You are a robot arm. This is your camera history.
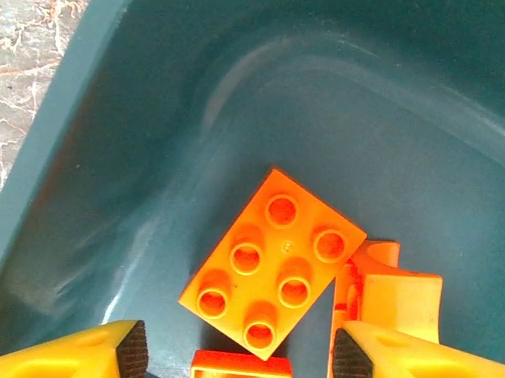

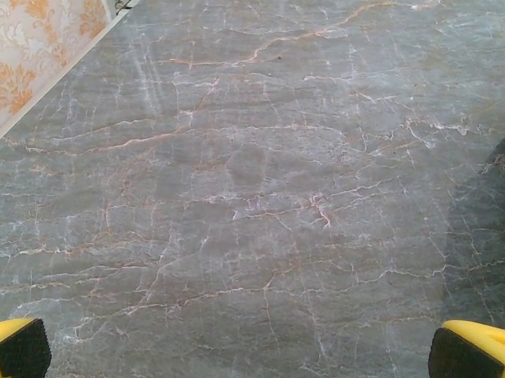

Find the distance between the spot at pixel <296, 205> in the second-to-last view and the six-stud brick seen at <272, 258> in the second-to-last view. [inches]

0.7

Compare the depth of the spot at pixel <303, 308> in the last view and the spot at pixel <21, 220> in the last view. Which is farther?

spot at pixel <21, 220> in the last view

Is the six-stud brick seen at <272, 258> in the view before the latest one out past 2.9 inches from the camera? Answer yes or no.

yes

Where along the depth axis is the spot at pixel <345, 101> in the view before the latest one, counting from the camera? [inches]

4.8

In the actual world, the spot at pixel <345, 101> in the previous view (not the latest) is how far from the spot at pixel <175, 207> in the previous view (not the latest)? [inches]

2.5

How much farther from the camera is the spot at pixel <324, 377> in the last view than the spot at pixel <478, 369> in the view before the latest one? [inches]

3.5

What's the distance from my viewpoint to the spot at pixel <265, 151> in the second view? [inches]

9.6

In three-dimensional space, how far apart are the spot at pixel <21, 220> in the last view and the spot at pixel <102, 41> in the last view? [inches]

7.9

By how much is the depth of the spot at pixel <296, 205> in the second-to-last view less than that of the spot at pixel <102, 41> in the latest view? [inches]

9.5

